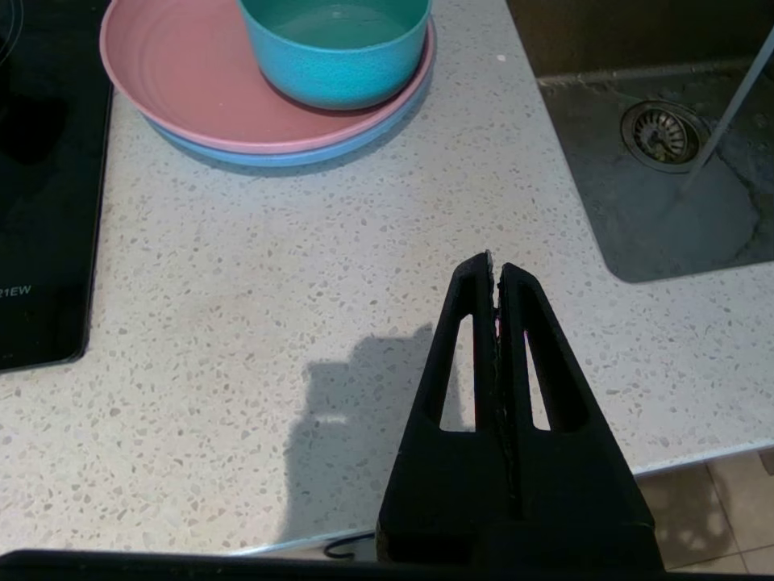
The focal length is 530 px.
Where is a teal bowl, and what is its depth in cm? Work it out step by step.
Position in the image: (339, 55)
Opposite edges: (255, 55), (421, 55)
Size in pixels = 421 − 255 = 166 px
Physical size ≈ 9.6 cm
Distance = focal length × physical size / size in pixels = 530 × 9.6 / 166 = 30.7 cm
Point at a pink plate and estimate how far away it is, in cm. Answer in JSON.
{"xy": [177, 59], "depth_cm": 34.0}
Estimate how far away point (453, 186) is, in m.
0.34
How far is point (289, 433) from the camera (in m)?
0.26
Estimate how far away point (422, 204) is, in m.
0.33
